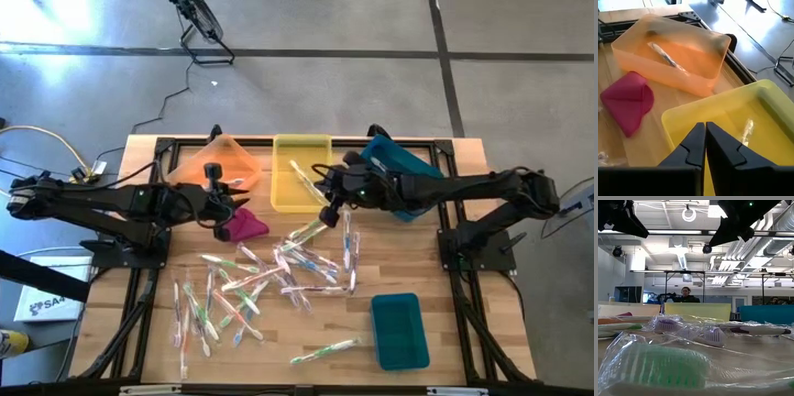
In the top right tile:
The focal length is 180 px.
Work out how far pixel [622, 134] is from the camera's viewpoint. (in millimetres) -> 328 millimetres
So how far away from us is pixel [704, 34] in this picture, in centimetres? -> 50.6 centimetres
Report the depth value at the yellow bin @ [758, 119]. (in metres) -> 0.389 metres
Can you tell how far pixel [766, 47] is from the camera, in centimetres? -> 223.1 centimetres
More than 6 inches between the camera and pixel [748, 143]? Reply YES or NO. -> YES
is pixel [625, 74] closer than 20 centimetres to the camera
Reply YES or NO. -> NO
